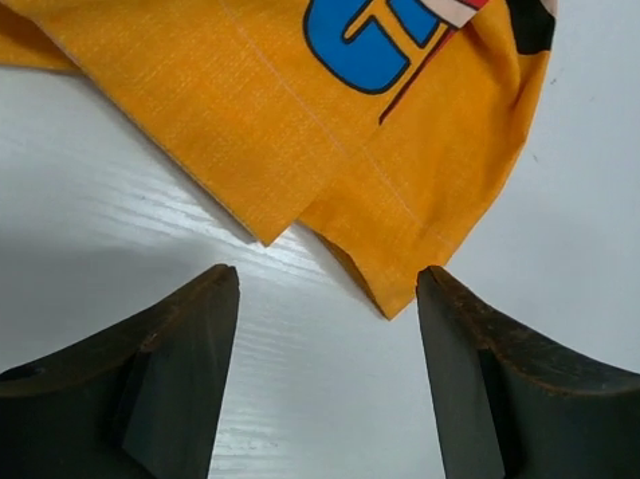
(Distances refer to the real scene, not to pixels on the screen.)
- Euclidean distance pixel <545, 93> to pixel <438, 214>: 12.0 cm.
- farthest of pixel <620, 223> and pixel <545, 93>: Pixel <620, 223>.
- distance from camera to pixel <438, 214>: 24.5 cm.
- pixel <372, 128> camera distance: 21.6 cm.
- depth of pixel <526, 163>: 29.2 cm.
